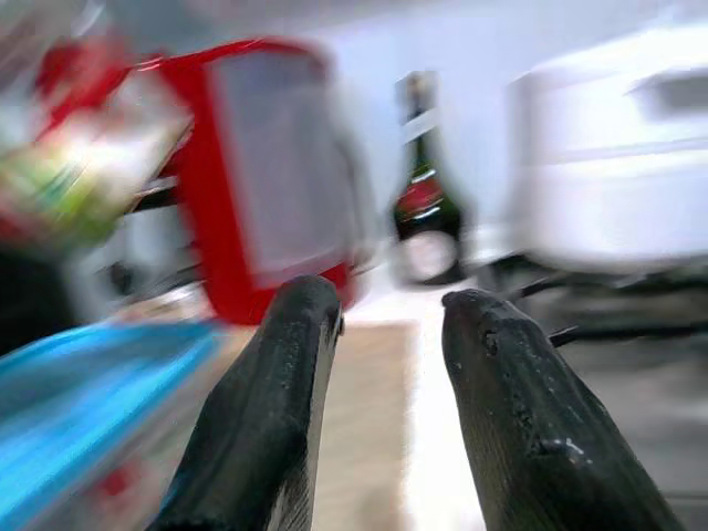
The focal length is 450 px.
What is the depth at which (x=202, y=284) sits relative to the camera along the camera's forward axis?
47.4 cm

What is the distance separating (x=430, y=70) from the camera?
1.903ft

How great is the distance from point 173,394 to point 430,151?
40.7 cm

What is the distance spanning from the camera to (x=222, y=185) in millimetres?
433

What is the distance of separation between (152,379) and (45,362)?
9.9cm

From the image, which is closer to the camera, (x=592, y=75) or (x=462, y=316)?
(x=462, y=316)

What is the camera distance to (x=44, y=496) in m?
0.145

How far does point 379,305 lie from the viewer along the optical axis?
51.0cm

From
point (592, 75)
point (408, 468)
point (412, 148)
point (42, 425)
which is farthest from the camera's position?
point (412, 148)

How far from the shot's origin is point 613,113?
33.7 cm

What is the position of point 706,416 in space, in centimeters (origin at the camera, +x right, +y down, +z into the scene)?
(18.7, 8.3, 23.6)

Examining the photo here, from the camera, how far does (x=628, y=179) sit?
1.121 ft

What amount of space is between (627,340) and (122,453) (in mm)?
273

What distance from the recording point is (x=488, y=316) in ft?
0.256

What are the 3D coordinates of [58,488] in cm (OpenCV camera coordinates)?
(-9.9, 7.6, 14.9)

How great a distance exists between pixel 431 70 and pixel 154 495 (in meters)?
0.553

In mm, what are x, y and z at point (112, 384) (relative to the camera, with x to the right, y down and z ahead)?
(-116, 60, 212)

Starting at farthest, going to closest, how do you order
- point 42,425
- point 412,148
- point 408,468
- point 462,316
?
point 412,148 → point 408,468 → point 42,425 → point 462,316

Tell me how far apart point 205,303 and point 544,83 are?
0.390 metres

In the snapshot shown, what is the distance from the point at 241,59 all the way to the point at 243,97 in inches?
1.30

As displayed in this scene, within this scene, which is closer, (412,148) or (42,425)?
(42,425)

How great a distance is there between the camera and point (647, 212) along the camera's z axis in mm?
341
